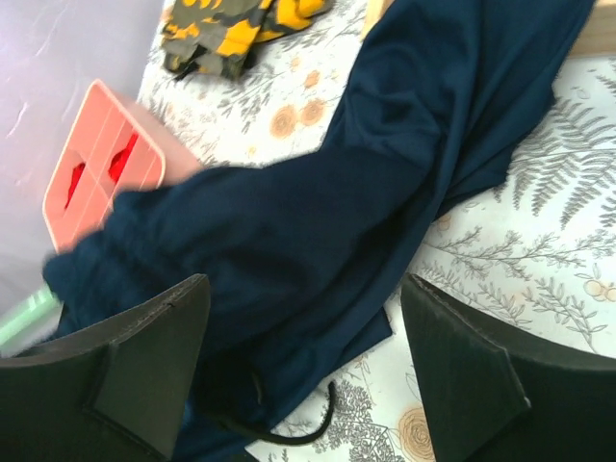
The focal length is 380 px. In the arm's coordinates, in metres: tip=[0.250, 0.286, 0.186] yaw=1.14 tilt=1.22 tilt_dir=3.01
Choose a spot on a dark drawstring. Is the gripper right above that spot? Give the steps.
Dark drawstring: pixel (290, 440)
Where the gripper would land: (450, 304)
Error right in the image: about -0.142 m
Error up in the image: about -0.113 m
Image right, in the arm's axes = (cos(yaw), sin(yaw)) = (cos(1.14), sin(1.14)) = (0.418, 0.909)
Image up, in the arm's axes = (-sin(yaw), cos(yaw)) = (-0.909, 0.418)
Move = error right * image right + error up * image up = -0.142 * (0.418, 0.909) + (-0.113) * (-0.909, 0.418) = (0.043, -0.176) m
Goal = tip + move = (0.250, 0.286) + (0.043, -0.176) = (0.293, 0.110) m
Distance to move = sqrt(0.043^2 + (-0.176)^2) = 0.181 m
Lined up (within 0.02 m)? 0.181 >= 0.02, so no
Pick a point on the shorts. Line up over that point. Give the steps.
Shorts: pixel (318, 221)
Where the gripper would land: (450, 304)
Error right in the image: about -0.027 m
Error up in the image: about 0.040 m
Image right, in the arm's axes = (cos(yaw), sin(yaw)) = (cos(1.14), sin(1.14)) = (0.418, 0.909)
Image up, in the arm's axes = (-sin(yaw), cos(yaw)) = (-0.909, 0.418)
Move = error right * image right + error up * image up = -0.027 * (0.418, 0.909) + 0.040 * (-0.909, 0.418) = (-0.048, -0.008) m
Goal = tip + move = (0.250, 0.286) + (-0.048, -0.008) = (0.202, 0.278) m
Distance to move = sqrt((-0.048)^2 + (-0.008)^2) = 0.049 m
Lined up before the move (within 0.02 m)? 0.049 >= 0.02, so no
